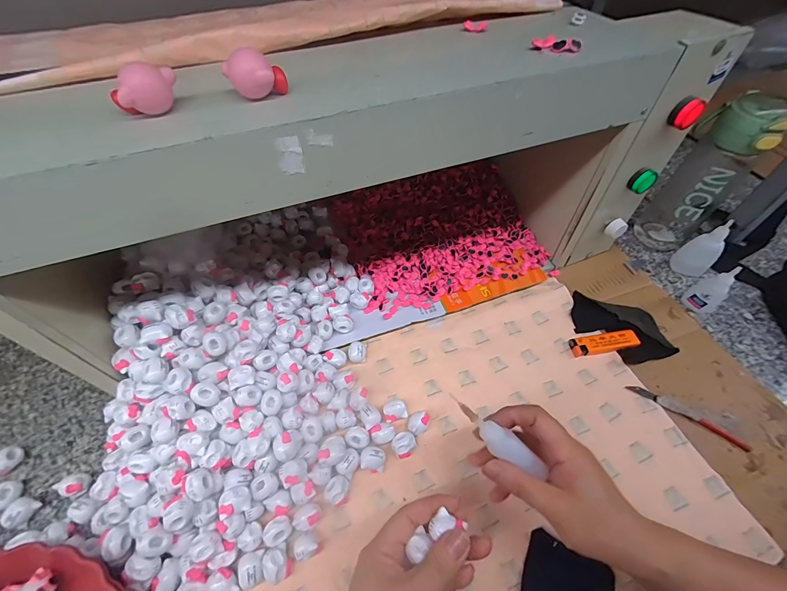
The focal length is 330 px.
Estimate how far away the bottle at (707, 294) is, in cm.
43.7
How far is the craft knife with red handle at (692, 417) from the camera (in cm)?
37.4
